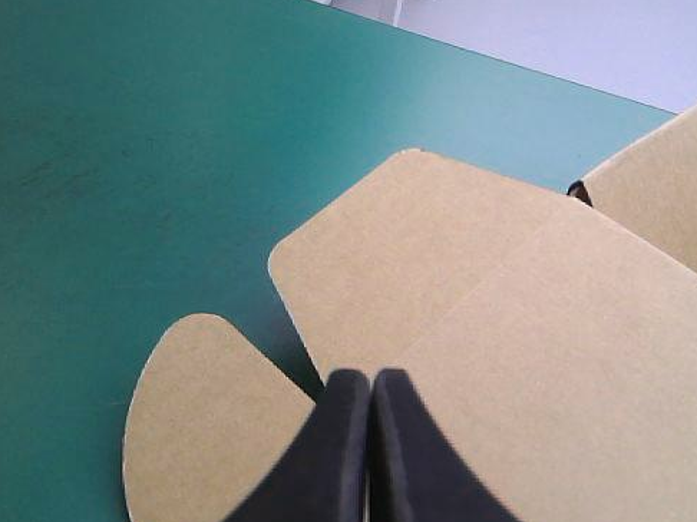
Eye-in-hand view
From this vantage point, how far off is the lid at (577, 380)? 0.331 m from the camera.
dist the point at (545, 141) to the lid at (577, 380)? Approximately 0.336 m.
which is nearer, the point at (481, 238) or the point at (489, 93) The point at (481, 238) is closer to the camera.
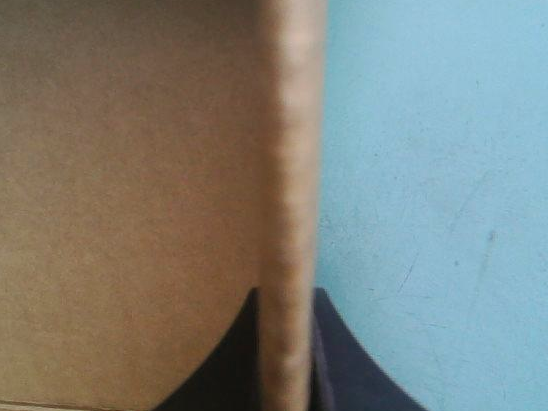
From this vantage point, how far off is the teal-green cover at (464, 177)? 0.431 m from the camera.
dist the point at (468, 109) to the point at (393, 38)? Approximately 0.102 m.
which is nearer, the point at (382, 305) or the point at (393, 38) The point at (382, 305) is closer to the camera.
